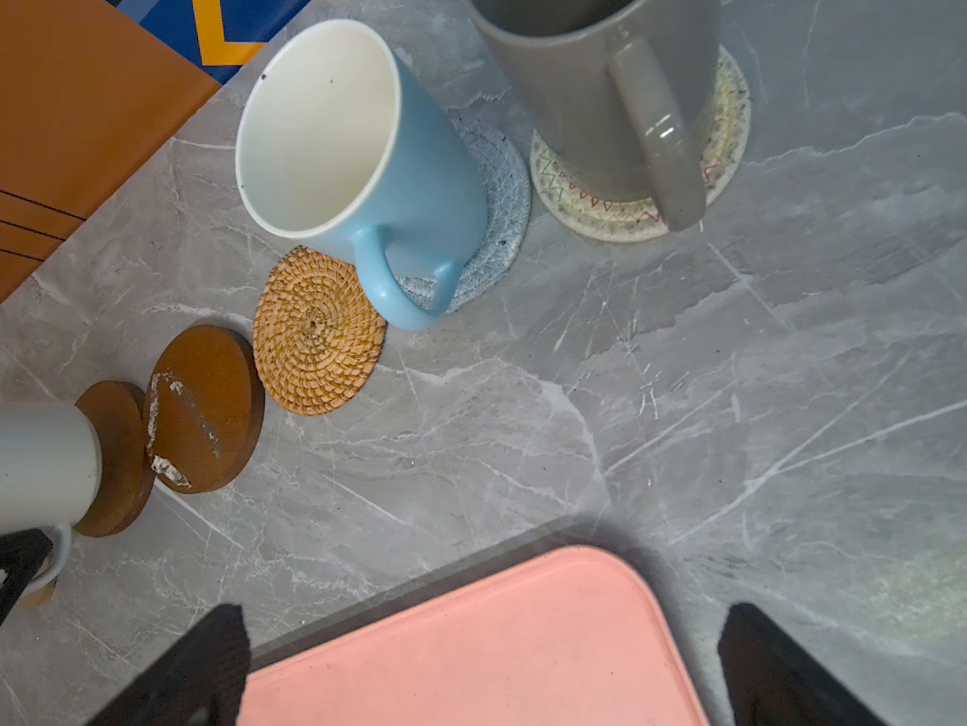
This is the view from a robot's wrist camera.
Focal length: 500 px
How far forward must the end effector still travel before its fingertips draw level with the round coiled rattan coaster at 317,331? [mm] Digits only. 226
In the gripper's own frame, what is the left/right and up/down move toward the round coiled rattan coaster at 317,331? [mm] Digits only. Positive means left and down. (107, 47)
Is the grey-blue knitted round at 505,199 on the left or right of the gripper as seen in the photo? right
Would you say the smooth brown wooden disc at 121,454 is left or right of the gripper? left
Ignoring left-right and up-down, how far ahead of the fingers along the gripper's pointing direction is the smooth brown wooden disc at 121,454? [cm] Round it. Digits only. 24
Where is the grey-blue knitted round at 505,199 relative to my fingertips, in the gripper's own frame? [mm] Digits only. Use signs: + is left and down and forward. (-11, -31, 216)
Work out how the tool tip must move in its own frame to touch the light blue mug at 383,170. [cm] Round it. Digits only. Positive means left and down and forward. (4, -6, 12)
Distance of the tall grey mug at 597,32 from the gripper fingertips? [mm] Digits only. 143
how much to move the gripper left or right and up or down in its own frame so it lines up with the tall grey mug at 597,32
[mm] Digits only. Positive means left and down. (-32, -98)
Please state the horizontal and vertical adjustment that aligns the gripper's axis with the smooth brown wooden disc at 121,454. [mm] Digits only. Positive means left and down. (270, 146)
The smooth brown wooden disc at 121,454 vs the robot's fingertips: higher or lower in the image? higher
